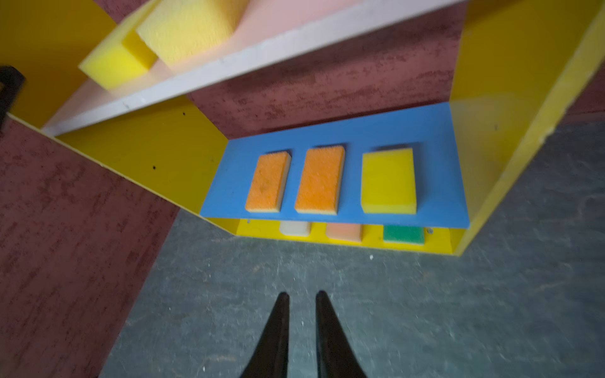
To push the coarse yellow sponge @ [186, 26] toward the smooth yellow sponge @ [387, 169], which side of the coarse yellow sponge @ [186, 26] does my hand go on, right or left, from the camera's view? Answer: left
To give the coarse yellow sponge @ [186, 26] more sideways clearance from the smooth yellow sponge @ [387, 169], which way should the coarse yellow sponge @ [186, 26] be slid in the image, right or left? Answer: left
